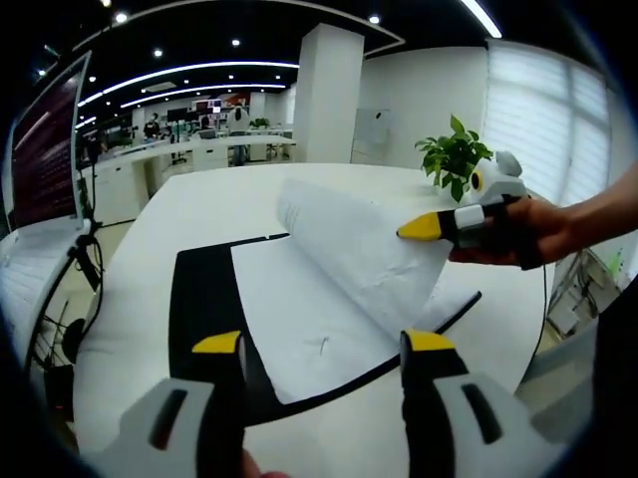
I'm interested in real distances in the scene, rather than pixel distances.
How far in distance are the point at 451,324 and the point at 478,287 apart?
0.14m

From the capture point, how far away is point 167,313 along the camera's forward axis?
22.1 cm

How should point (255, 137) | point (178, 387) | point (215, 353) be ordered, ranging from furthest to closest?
point (255, 137)
point (215, 353)
point (178, 387)

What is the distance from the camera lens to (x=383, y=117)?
9.258 feet

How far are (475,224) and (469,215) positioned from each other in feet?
0.04

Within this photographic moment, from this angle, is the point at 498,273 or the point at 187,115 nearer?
the point at 498,273

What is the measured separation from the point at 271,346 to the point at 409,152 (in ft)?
10.30

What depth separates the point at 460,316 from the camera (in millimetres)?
264

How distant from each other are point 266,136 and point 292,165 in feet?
6.91

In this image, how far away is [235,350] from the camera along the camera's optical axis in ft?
0.26

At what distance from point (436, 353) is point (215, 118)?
5.14 m

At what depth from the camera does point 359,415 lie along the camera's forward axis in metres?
0.15

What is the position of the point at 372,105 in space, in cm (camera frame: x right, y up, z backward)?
(88.4, 233.4, -304.8)

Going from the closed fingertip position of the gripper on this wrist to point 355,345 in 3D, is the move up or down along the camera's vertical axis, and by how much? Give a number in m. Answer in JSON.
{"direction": "down", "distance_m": 0.065}

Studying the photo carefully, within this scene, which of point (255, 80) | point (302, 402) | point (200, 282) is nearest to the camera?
point (302, 402)

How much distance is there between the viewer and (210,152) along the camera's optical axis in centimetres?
187.1

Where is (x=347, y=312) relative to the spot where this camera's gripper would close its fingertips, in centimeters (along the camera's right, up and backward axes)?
(3.0, -3.7, -14.6)

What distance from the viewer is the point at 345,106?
2.55m

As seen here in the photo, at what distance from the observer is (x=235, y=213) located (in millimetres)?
496

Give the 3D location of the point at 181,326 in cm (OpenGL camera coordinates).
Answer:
(-18.0, -11.3, -21.0)

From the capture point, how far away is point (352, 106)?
2589 mm

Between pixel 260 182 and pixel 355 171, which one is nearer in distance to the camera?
pixel 260 182

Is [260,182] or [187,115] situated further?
[187,115]

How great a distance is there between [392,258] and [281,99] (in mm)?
7945

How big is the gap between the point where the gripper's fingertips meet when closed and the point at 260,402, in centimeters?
12.6

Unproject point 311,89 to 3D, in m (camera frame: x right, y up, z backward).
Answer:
(-0.132, 1.971, -2.250)

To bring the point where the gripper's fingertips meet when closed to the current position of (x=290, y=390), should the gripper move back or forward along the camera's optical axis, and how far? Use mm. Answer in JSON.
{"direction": "forward", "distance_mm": 51}
